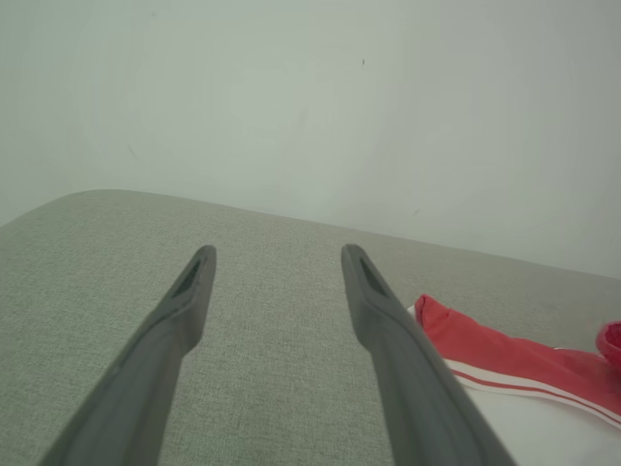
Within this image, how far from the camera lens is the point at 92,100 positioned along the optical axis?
20.76 inches

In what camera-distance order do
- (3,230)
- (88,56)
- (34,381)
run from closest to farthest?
(34,381)
(3,230)
(88,56)

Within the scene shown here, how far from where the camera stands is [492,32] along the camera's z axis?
1.759ft

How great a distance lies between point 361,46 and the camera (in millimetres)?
534

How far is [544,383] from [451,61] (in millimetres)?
507

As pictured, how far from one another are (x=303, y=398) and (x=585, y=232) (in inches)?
30.09

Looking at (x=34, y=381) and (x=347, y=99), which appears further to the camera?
(x=347, y=99)

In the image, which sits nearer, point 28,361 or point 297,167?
point 28,361

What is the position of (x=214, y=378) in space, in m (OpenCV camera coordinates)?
(-0.065, 0.101, 0.203)

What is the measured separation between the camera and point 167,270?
0.288m

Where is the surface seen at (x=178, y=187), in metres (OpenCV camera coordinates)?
(-0.264, -0.092, 0.607)

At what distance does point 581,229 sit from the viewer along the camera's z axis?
690 mm

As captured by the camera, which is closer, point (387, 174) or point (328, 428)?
point (328, 428)

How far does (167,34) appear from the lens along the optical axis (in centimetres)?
50.0

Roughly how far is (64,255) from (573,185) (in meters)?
0.851

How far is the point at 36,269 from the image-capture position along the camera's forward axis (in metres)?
0.258

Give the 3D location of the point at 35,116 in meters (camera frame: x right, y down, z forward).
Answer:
(-0.515, -0.222, 0.527)

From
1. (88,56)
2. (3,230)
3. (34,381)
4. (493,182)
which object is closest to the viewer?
(34,381)

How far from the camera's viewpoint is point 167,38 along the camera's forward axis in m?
0.502

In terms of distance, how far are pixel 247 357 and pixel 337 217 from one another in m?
0.463

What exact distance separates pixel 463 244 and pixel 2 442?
745mm

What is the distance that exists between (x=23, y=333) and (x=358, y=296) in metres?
0.257

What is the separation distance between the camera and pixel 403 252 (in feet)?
1.455
